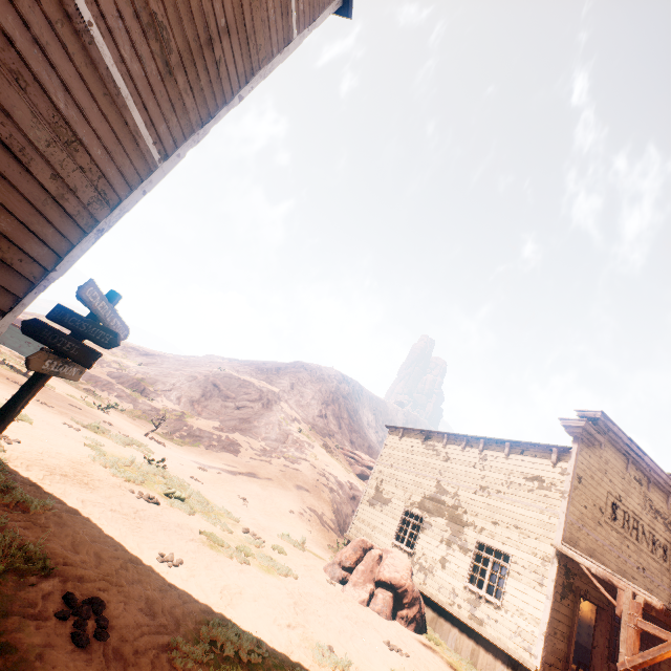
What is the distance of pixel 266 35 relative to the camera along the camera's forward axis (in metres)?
5.76

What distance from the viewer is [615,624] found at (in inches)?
422

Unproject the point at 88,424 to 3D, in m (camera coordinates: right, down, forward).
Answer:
(-10.87, 3.90, 14.77)

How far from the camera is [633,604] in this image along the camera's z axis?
289 inches

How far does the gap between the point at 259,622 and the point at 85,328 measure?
562cm

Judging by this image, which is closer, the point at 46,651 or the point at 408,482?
the point at 46,651

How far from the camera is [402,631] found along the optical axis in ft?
32.2

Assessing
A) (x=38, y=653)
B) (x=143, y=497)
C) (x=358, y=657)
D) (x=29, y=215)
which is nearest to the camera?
(x=38, y=653)

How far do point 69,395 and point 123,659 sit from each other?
2288cm

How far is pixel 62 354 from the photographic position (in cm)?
473

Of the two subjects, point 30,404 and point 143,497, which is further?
point 30,404

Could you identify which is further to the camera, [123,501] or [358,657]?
[123,501]

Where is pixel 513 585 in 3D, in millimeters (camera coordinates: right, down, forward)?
(5520, 7768, 10422)

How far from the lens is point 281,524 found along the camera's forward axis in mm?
17000

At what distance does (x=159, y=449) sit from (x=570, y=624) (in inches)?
776

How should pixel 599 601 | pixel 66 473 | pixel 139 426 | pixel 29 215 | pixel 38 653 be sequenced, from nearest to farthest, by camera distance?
pixel 38 653, pixel 29 215, pixel 66 473, pixel 599 601, pixel 139 426

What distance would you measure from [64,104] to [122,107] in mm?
685

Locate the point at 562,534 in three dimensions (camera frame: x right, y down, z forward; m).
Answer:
(6.90, 6.04, 10.20)

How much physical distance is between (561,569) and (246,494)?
600 inches

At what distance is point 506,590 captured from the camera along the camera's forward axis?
10469 mm

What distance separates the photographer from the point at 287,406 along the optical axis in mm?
48969

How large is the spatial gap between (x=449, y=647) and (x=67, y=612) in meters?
12.3

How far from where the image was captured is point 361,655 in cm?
670
